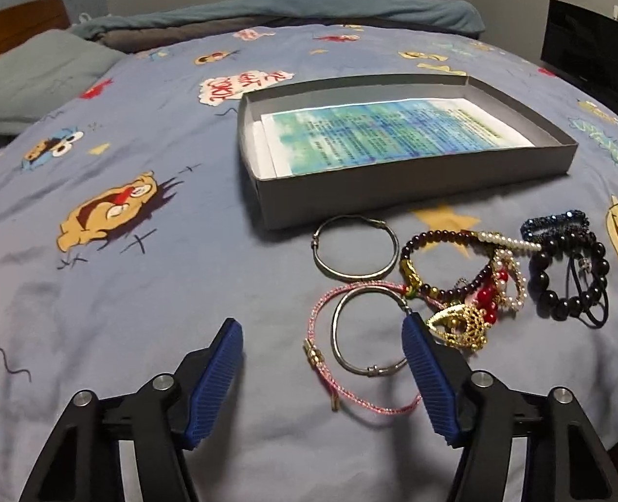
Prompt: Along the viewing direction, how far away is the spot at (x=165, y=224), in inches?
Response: It's roughly 7.2 inches from the lens.

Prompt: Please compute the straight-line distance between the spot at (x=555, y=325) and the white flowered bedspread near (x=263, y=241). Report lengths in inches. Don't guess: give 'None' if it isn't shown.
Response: None

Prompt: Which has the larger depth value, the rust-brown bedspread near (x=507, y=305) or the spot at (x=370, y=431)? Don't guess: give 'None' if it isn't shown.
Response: None

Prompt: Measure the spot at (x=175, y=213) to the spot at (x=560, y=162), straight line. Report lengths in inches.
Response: approx 12.7 inches

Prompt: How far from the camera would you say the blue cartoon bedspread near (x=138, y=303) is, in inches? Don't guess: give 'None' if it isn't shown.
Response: Close to 5.6 inches.

